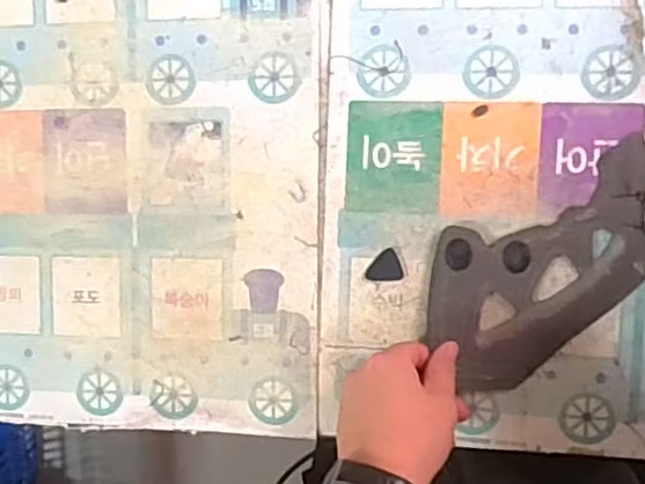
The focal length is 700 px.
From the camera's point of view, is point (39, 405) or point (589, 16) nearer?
point (589, 16)

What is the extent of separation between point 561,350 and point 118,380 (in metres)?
0.356

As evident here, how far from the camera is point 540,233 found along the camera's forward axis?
539 mm

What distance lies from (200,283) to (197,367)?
0.071 meters

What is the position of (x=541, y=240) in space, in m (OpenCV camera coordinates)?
(0.161, -0.001, 0.539)

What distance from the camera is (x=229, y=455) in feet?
4.463

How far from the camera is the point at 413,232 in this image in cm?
55.3

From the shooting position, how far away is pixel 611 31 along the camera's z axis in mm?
533

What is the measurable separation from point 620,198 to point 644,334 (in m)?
0.103

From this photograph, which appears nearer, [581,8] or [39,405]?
[581,8]

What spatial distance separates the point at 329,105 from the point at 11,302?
1.046 feet

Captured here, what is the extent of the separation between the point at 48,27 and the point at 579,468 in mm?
557

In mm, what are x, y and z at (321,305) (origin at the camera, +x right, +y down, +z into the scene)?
(-3, 51, 561)

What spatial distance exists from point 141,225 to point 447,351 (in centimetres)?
26.4

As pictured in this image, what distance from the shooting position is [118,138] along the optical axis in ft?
1.845

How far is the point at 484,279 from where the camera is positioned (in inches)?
21.50

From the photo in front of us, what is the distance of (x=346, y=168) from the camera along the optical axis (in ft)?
1.813

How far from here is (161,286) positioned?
56.7cm

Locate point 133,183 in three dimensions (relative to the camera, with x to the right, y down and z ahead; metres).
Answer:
(-0.158, -0.048, 0.563)

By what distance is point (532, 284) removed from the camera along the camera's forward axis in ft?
1.793
